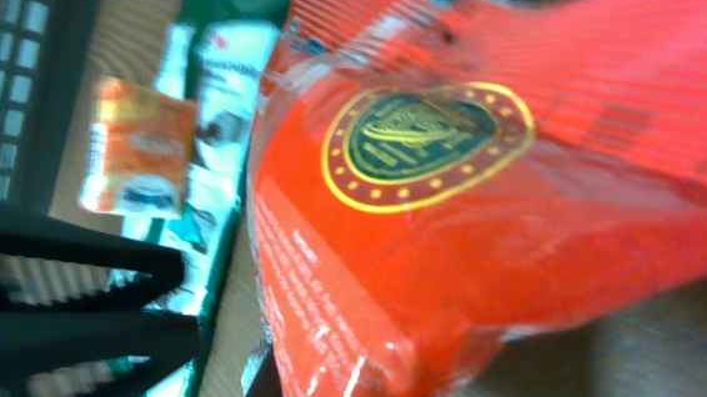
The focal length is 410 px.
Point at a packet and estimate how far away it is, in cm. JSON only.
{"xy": [143, 126], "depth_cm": 22.4}
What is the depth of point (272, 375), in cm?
7.2
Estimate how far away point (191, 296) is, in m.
0.237
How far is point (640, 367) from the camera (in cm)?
11.2
